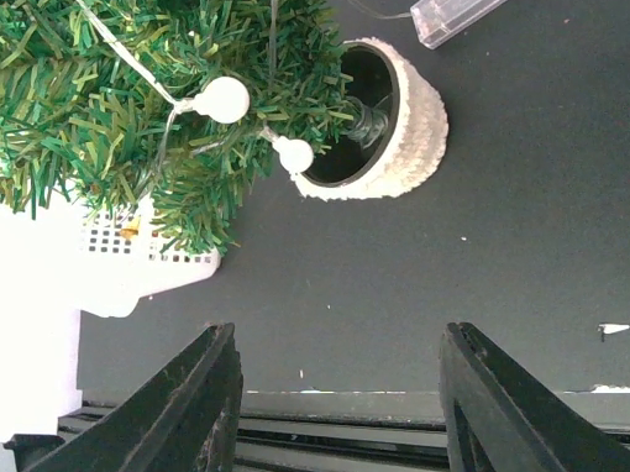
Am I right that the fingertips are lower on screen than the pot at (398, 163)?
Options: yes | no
yes
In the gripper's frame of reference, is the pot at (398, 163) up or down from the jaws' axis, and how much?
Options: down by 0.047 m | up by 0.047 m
down by 0.047 m
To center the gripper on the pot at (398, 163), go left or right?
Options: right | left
right
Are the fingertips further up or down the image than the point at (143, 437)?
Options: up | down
up
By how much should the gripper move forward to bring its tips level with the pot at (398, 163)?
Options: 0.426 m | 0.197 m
0.197 m
